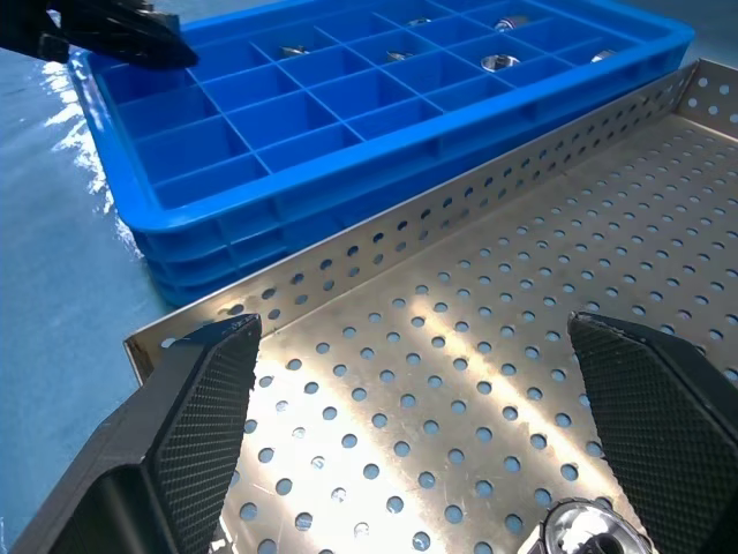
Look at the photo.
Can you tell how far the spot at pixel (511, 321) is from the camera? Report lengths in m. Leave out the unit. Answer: 0.229
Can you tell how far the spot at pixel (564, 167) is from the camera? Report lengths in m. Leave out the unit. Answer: 0.307
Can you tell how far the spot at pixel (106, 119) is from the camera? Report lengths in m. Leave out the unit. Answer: 0.247
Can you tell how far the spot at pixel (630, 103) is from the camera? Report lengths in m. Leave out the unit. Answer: 0.308
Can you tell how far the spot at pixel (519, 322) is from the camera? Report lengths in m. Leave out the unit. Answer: 0.229
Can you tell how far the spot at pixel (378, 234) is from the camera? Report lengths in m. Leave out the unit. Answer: 0.234
